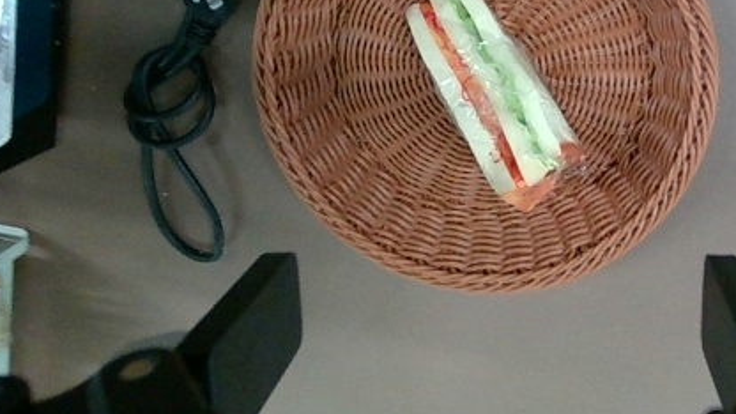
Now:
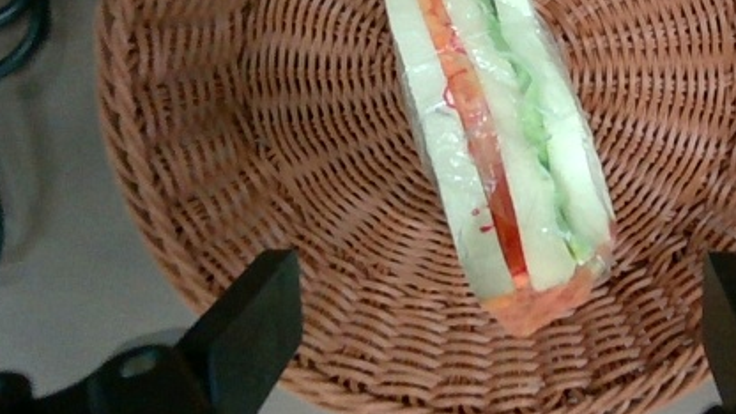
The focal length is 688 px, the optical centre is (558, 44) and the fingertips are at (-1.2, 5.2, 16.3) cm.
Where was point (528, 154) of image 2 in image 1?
[512, 118]
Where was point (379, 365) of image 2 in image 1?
[465, 256]
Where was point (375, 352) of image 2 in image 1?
[461, 249]
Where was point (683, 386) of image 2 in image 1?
[644, 230]
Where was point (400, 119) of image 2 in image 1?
[442, 108]
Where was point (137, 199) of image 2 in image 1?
[303, 188]
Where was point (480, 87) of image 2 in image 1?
[480, 85]
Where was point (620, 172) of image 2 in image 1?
[584, 111]
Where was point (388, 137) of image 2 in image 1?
[437, 120]
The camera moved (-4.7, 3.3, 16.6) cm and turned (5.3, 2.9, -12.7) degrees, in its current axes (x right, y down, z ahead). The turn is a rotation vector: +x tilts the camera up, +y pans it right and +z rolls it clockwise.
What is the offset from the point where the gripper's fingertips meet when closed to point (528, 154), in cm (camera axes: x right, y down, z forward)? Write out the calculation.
In image 1: (512, 118)
Lens distortion: small
With the camera's turn undone = (512, 118) rotated by (-5.3, -2.9, 12.7) degrees = (454, 167)
Parallax in x = 454 - 528 = -74 px
Pixels from centre = 454 - 558 = -104 px
Depth = (focal length · move right - pixels from centre · move ahead) / parallax = (688 · (-4.7) - (-104) · 16.6) / (-74) = (-3233.6 - (-1726.4)) / (-74) = -1507.2 / (-74) = 20.4 cm
Right of the camera = (x - centre x) · depth / focal length = (528 - 558) · 20.4 / 688 = -0.9 cm
Down from the camera = (y - centre y) · depth / focal length = (154 - 44) · 20.4 / 688 = 3.3 cm
From the fingertips = (right, down, depth) - fingertips = (-0.9, 3.3, 20.4) - (-1.2, 5.2, 16.3) = (0.3, -1.9, 4.1) cm
Is that point where the fingertips would close? no
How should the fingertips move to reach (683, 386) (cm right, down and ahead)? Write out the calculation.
In image 1: (644, 230)
Lens distortion: small
With the camera's turn undone = (644, 230) rotated by (-5.3, -2.9, 12.7) degrees = (560, 310)
Parallax in x = 560 - 683 = -123 px
Pixels from centre = 560 - 558 = 2 px
Depth = (focal length · move right - pixels from centre · move ahead) / parallax = (688 · (-4.7) - 2 · 16.6) / (-123) = (-3233.6 - 33.2) / (-123) = -3266.8 / (-123) = 26.6 cm
Right of the camera ≈ 4.9 cm
Down from the camera ≈ 13.4 cm
From the fingertips = (right, down, depth) - fingertips = (4.9, 13.4, 26.6) - (-1.2, 5.2, 16.3) = (6.1, 8.2, 10.3) cm
Is that point where the fingertips would close? no
